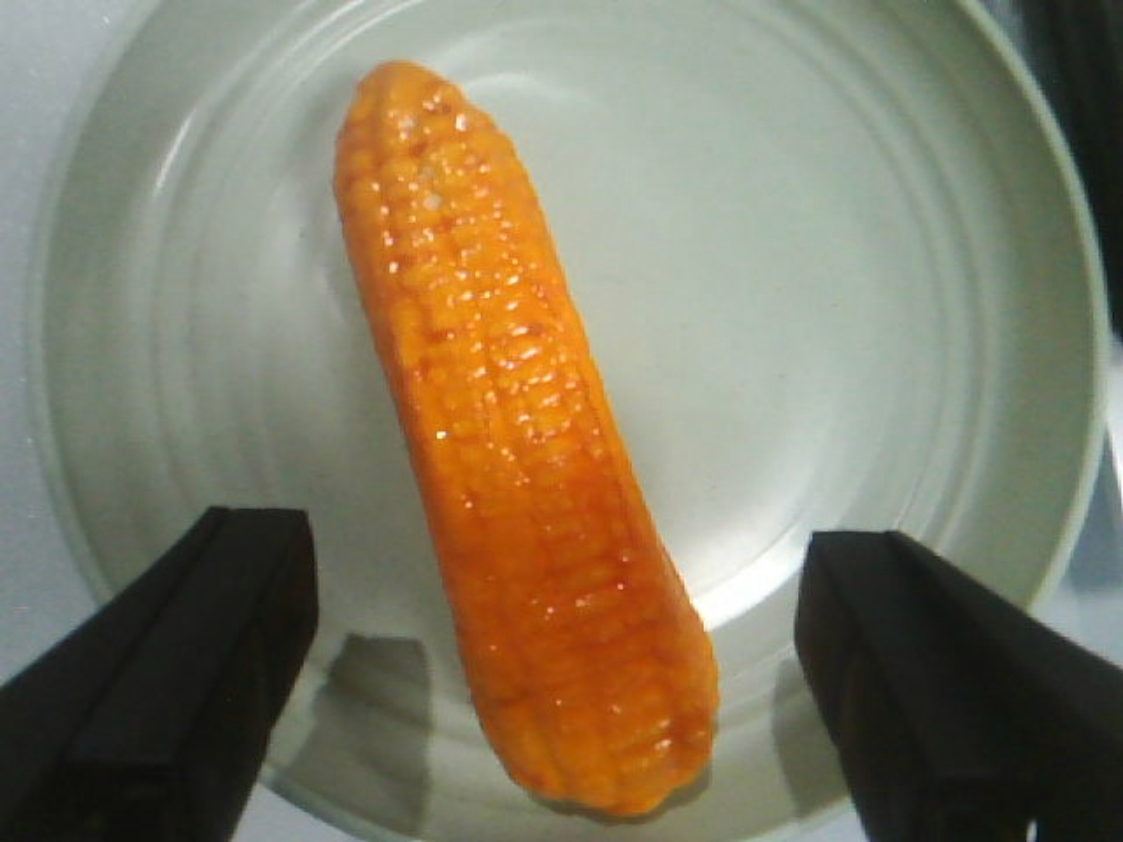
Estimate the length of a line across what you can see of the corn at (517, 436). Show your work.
Physical size ≈ 3.4 cm
Edges: (416, 476), (608, 402)
Size in the image = √((608 − 416)² + (476 − 402)²) = 206 px
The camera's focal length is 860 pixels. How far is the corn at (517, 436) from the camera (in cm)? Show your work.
Distance = focal length × physical size ÷ size in the image = 860 × 3.4 ÷ 206 = 14.2 cm
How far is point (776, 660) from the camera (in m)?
0.176
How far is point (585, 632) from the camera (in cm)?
13.7
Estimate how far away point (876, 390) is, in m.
0.185
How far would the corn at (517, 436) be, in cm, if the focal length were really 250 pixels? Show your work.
Distance = focal length × physical size ÷ size in the image = 250 × 3.4 ÷ 206 = 4.1 cm
